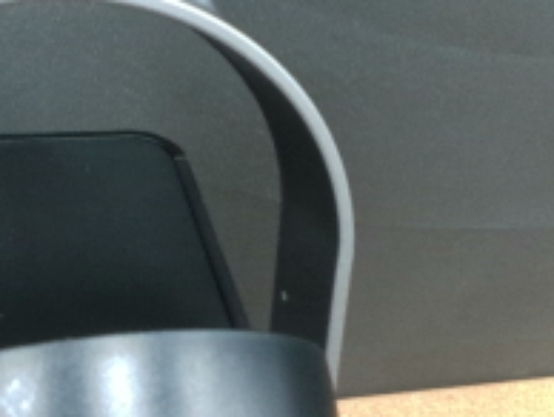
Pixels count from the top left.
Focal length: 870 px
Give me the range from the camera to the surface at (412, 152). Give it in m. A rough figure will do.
0.47 meters
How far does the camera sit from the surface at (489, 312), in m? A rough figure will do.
0.59 meters
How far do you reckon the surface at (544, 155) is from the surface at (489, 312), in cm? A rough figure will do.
15 centimeters
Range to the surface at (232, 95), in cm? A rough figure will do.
45 centimeters
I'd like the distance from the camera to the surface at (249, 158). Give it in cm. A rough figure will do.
47 centimeters
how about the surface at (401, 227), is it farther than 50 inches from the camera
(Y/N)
N
